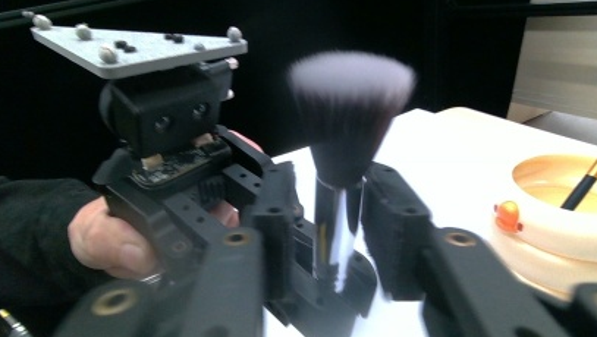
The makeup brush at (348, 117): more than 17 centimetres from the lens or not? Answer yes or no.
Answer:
No.
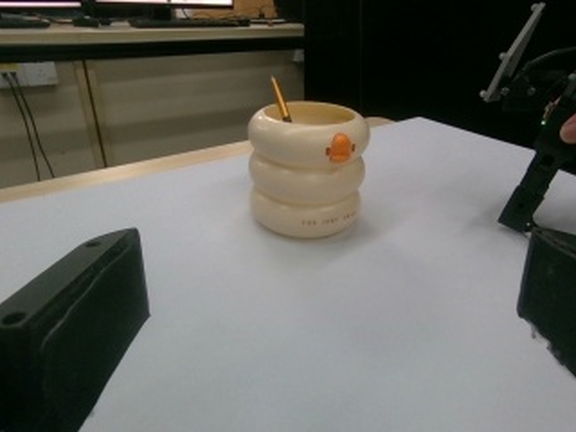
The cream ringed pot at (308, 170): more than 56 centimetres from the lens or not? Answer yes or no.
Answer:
No.
